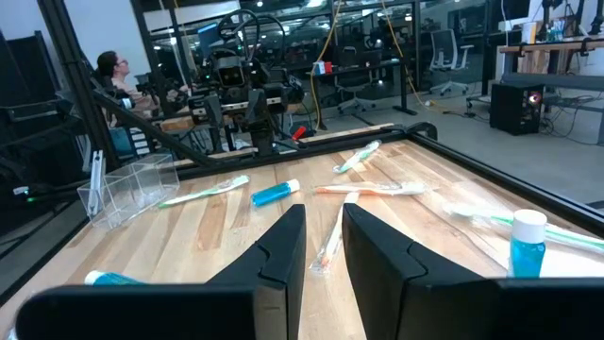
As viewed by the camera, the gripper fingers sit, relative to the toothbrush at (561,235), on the left.
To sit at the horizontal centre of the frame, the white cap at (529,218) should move left.
